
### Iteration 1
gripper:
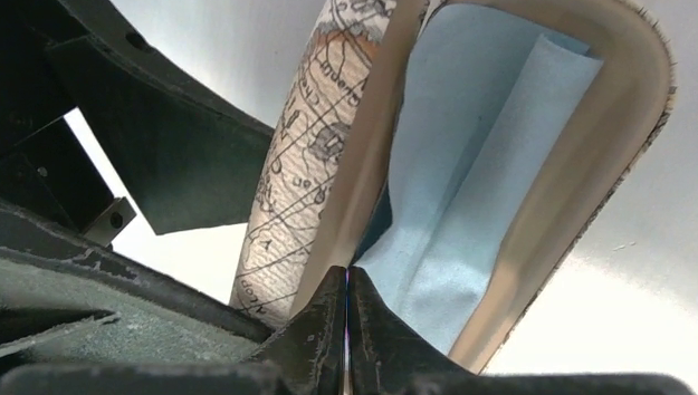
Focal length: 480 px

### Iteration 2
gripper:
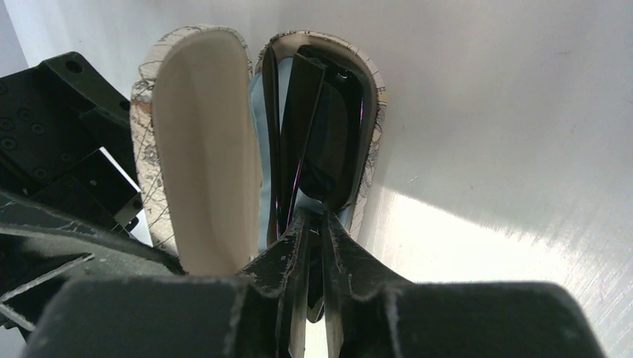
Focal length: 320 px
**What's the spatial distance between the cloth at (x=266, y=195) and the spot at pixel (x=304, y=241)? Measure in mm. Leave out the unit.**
51

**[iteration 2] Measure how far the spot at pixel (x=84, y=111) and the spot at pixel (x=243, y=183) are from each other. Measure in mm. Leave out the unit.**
103

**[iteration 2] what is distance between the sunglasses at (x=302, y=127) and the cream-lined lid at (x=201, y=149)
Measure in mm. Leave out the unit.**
40

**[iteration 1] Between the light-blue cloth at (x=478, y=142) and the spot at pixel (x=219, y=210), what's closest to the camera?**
light-blue cloth at (x=478, y=142)

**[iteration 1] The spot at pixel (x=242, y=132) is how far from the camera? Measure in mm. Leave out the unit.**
144

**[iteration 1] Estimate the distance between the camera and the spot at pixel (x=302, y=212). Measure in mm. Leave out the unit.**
85

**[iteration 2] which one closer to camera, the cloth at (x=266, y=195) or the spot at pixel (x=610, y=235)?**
spot at pixel (x=610, y=235)

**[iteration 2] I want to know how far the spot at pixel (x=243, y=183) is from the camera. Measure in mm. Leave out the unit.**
151

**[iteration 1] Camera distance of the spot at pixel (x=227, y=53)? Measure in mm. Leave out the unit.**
204

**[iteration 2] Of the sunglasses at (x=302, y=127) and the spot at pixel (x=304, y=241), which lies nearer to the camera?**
spot at pixel (x=304, y=241)

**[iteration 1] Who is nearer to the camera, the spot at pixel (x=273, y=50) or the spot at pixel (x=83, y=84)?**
spot at pixel (x=83, y=84)

